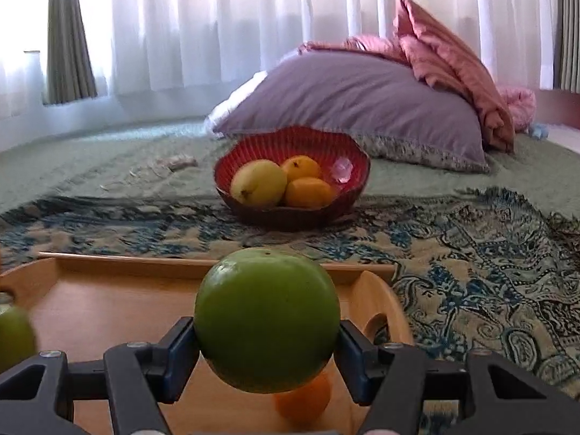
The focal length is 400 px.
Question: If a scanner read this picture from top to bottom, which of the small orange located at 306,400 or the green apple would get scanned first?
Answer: the green apple

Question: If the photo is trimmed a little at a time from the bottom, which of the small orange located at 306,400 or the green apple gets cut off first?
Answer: the small orange

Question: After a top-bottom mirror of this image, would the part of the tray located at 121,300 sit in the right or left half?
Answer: left

